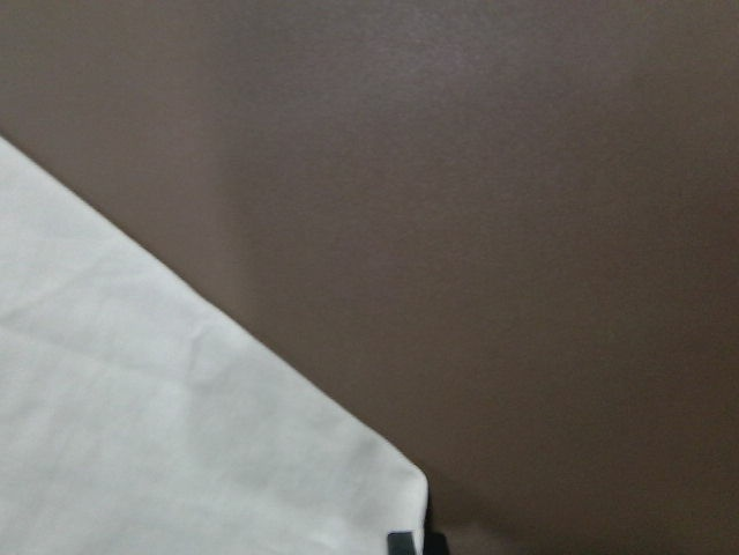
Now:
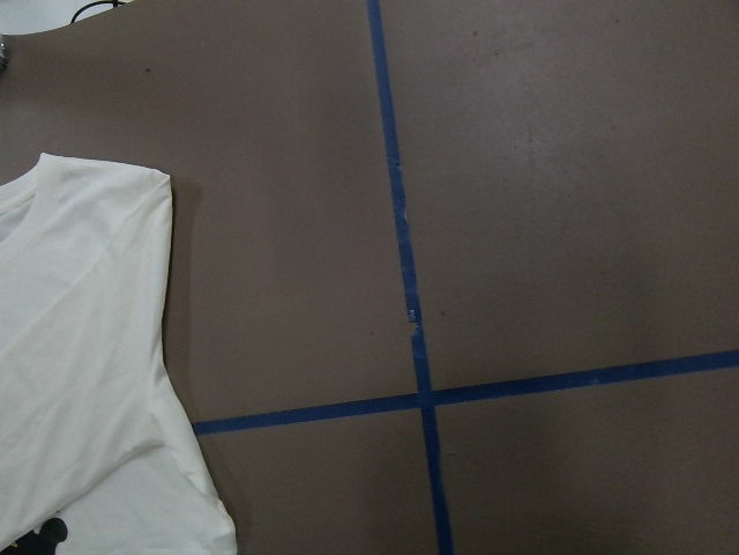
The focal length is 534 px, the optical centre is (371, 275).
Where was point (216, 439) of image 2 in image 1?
out of view
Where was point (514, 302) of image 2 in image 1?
out of view
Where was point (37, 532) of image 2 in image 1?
out of view
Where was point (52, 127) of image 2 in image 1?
out of view
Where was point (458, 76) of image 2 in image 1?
out of view
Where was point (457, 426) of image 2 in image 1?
out of view
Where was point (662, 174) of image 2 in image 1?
out of view
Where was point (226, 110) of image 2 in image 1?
out of view
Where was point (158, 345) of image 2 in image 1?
out of view
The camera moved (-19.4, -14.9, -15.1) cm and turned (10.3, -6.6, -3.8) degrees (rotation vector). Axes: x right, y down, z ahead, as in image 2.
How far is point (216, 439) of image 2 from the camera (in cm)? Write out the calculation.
Same point in image 1: out of view, so can't triangulate
Estimated depth ~ 41.0 cm
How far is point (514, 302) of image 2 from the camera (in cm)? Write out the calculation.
Same point in image 1: out of view, so can't triangulate
Estimated depth ~ 36.8 cm
